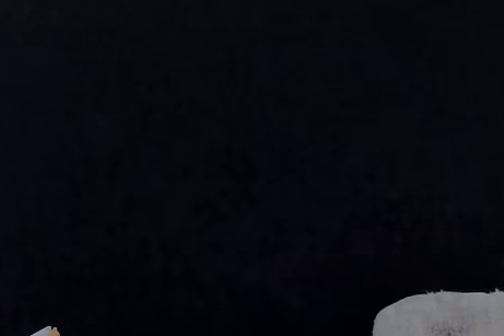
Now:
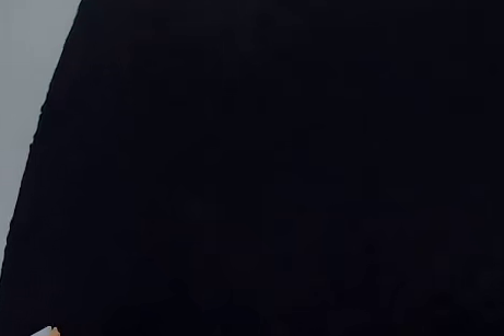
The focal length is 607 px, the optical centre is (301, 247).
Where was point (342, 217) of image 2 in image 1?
[245, 120]
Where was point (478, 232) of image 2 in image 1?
[391, 131]
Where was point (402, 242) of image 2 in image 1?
[309, 142]
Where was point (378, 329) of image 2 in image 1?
[285, 234]
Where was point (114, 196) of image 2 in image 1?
[16, 118]
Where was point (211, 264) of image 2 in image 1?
[110, 176]
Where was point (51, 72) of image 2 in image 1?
out of view
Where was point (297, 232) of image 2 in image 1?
[198, 138]
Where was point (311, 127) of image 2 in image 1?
[214, 34]
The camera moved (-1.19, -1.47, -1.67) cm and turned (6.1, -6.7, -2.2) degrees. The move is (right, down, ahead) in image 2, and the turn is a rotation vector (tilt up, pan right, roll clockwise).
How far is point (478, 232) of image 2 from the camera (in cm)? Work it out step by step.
Match in image 1: (391, 131)
Lens distortion: too large to triangulate
Estimated depth: about 28.2 cm
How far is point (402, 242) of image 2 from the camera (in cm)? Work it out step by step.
Match in image 1: (309, 142)
Lens distortion: small
With the camera's turn undone = (309, 142) rotated by (-6.1, 6.7, 2.2) degrees = (383, 209)
Disparity in y = 209 - 242 = -33 px
Pixels from centre = 209 - 247 = -38 px
Depth = (focal length * move down - pixels from centre * move ahead) / disparity = (607 * (-1.47) - (-38) * (-1.67)) / (-33) = (-892.29 - 63.46) / (-33) = -955.75 / (-33) = 29.0 cm
